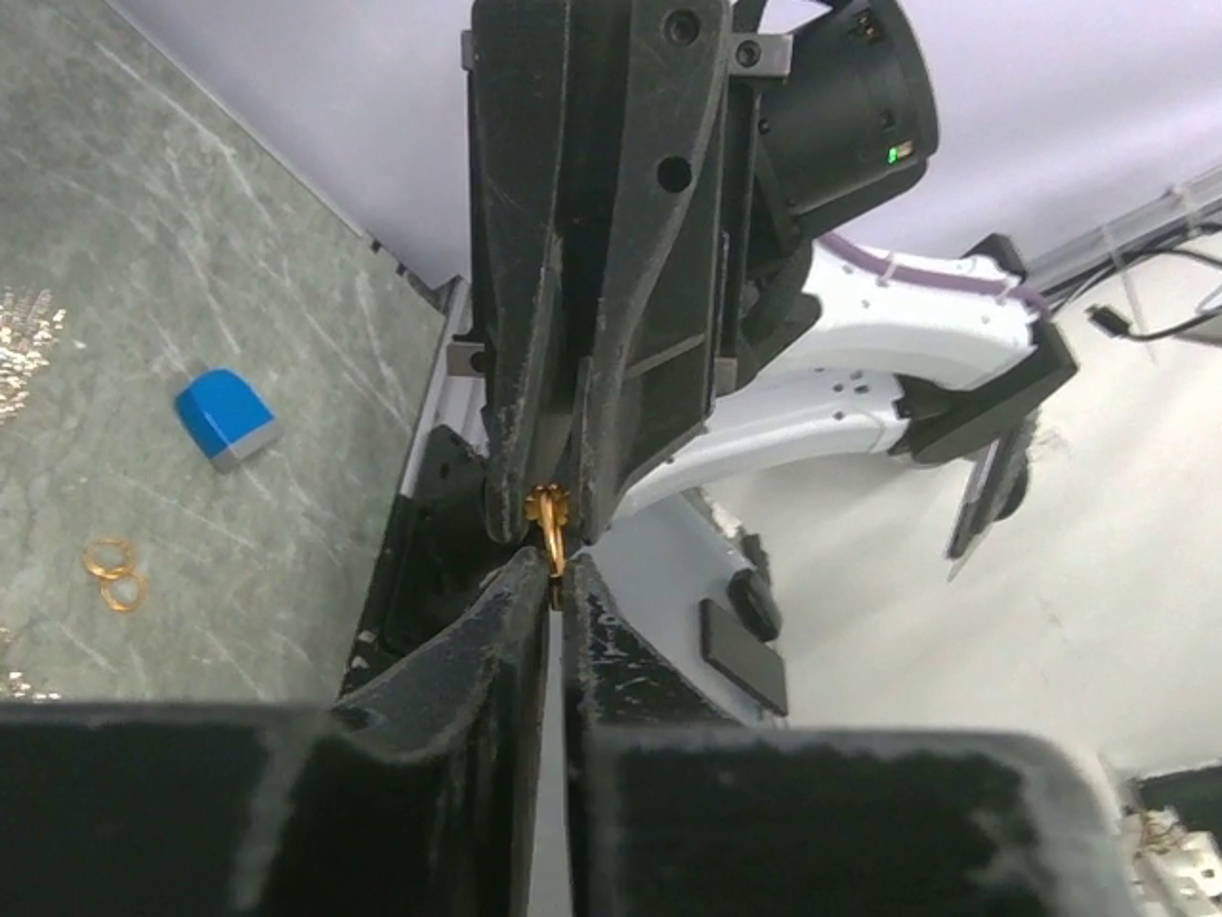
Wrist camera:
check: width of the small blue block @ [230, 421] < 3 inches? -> yes
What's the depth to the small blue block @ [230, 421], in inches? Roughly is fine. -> That's 18 inches.
